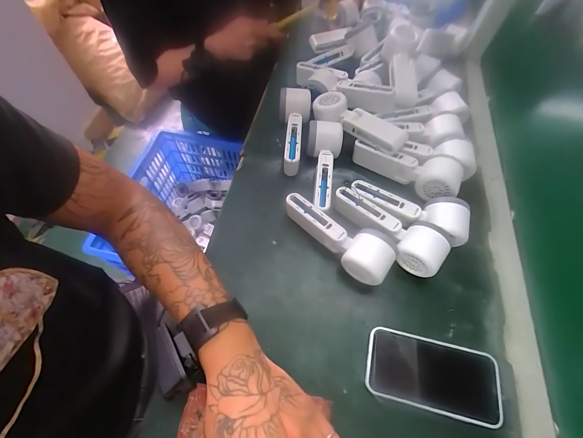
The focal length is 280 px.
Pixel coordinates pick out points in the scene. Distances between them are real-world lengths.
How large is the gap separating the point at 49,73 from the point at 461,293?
150.6cm

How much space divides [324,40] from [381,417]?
64.9 centimetres

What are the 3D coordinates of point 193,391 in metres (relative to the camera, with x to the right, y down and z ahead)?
(-0.100, 0.175, 0.288)

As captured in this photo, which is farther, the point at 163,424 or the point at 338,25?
the point at 338,25

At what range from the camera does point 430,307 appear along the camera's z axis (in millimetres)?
370

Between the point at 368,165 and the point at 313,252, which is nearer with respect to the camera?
the point at 313,252

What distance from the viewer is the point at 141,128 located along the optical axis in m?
1.371

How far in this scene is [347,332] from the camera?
0.349 meters

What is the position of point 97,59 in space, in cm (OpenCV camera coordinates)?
(-87.8, -72.2, 127.6)

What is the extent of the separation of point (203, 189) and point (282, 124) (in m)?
0.618

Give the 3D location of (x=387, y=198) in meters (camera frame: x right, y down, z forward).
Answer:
(0.137, -0.029, 0.404)

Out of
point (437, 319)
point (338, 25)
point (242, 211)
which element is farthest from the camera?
point (338, 25)

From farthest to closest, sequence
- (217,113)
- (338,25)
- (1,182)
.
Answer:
(217,113), (338,25), (1,182)

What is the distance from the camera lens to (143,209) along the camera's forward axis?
1.097 feet

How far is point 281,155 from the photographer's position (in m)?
0.479

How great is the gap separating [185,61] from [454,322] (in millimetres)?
660

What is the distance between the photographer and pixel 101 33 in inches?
47.40

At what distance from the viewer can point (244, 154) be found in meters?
0.486

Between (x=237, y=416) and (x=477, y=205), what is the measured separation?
420mm

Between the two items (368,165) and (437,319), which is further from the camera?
(368,165)

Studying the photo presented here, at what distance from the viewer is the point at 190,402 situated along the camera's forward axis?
0.934 feet

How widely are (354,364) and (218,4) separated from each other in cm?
62.4

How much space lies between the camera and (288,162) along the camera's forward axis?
430 millimetres
